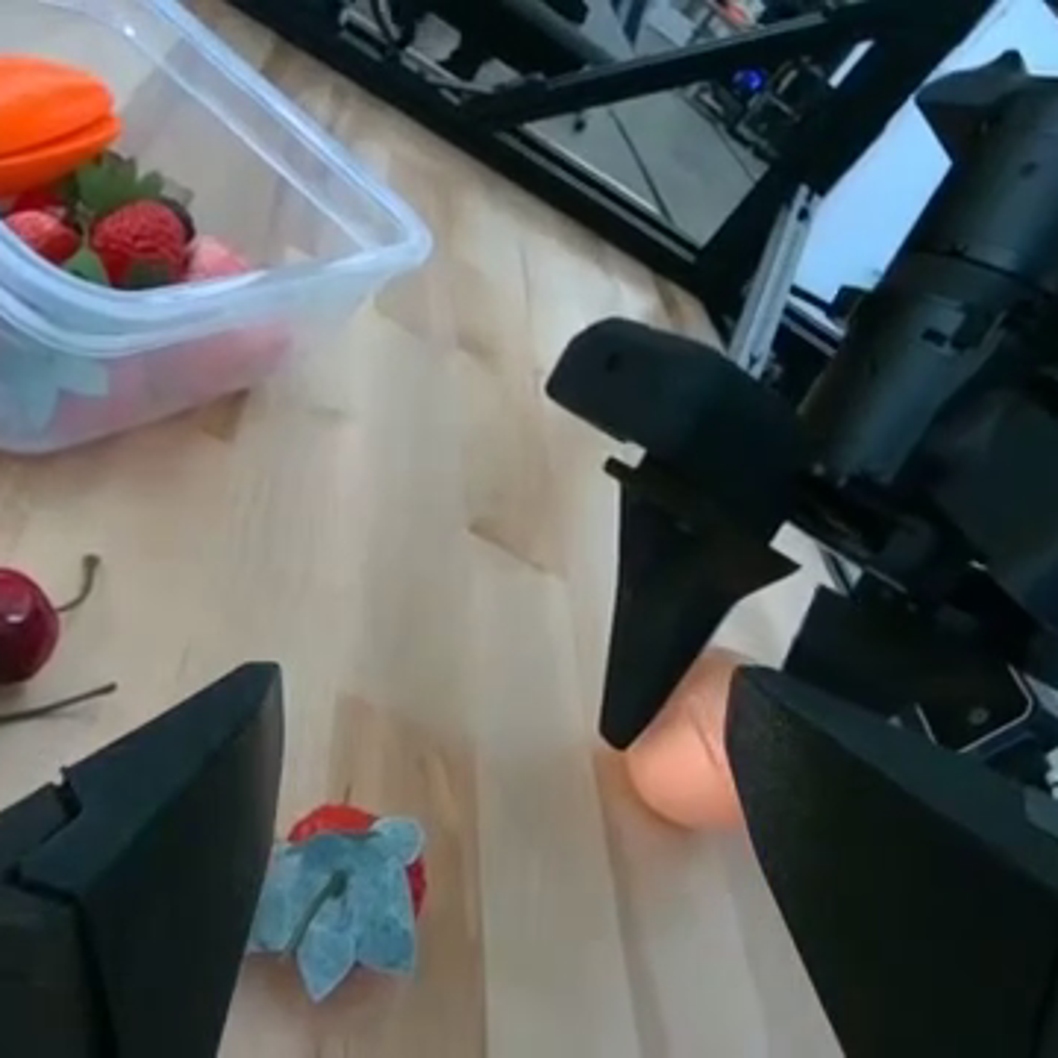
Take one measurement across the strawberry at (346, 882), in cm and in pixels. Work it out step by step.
Actual size ≈ 3.9 cm
Edge pixels: (319, 999), (364, 810)
Size in the image = sqrt((364 - 319)^2 + (999 - 810)^2) = 194 px
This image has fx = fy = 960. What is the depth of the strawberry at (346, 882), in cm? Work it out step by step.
Distance = focal length * actual size / size in the image = 960 * 3.9 / 194 = 19.3 cm
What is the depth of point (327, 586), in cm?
28.5
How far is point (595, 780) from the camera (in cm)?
29.3
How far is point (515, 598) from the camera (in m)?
0.340
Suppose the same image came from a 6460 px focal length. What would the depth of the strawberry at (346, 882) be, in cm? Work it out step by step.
Distance = focal length * actual size / size in the image = 6460 * 3.9 / 194 = 129.9 cm
